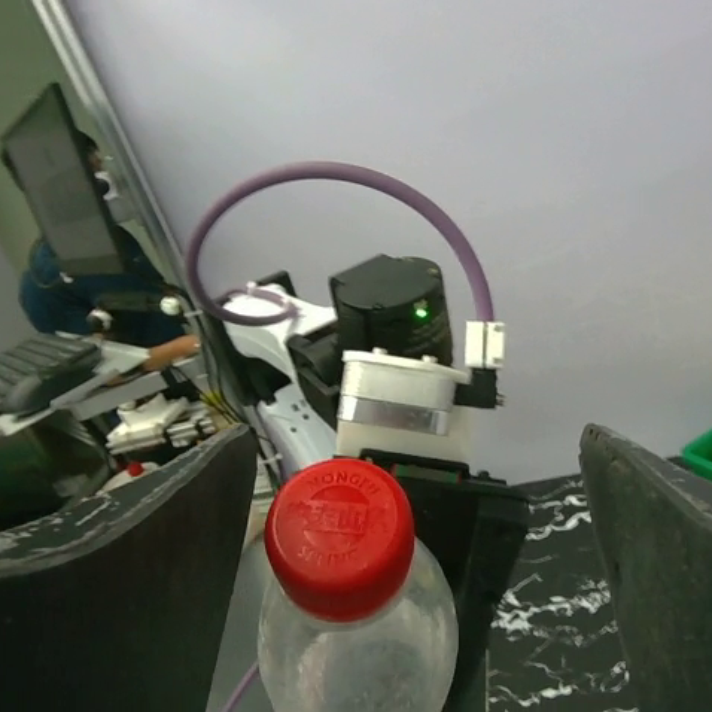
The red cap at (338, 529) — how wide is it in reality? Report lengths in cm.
3.1

